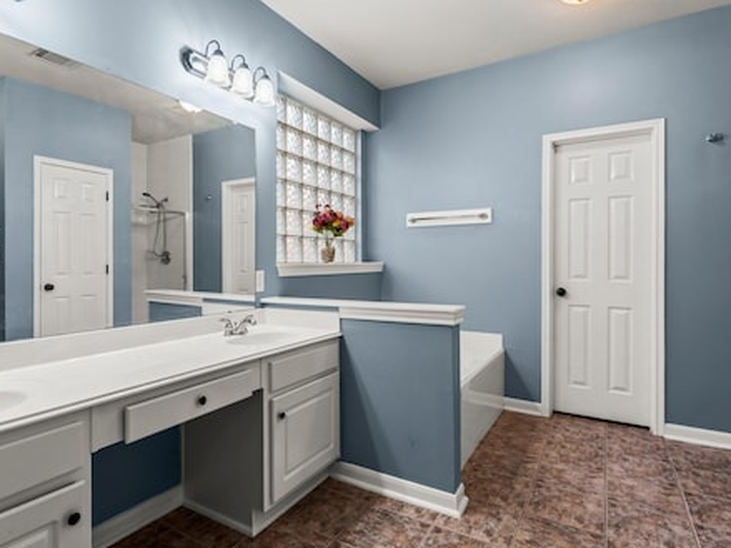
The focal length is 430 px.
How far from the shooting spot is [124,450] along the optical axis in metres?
1.71

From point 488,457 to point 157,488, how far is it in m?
1.77

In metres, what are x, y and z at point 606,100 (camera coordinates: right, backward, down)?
(1.61, -3.01, -1.18)

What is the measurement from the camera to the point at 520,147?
3259mm

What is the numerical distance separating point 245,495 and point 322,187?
225 cm

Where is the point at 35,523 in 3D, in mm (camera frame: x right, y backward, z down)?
(-786, -967, 591)

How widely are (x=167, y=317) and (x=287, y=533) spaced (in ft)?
3.50

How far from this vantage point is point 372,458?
2.17m

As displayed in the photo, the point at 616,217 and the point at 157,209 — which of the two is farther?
the point at 616,217

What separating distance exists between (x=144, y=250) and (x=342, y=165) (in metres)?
2.17

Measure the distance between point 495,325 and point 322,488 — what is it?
6.03 ft

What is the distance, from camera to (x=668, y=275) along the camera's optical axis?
2.91 metres

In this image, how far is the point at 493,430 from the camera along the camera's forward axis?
2.96 m

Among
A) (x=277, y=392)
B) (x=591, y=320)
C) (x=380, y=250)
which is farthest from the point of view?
(x=380, y=250)

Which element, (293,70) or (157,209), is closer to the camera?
(157,209)

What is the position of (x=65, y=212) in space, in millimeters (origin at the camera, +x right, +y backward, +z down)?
(-1091, -1451, -225)

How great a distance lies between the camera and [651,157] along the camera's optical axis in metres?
2.94

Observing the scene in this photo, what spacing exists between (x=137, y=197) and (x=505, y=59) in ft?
9.32

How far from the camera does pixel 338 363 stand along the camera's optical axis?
2.19m

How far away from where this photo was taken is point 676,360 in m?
2.91

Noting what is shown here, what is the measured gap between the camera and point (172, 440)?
6.32 feet

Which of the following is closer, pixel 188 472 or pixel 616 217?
pixel 188 472

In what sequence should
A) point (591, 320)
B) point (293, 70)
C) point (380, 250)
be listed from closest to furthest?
point (293, 70) → point (591, 320) → point (380, 250)
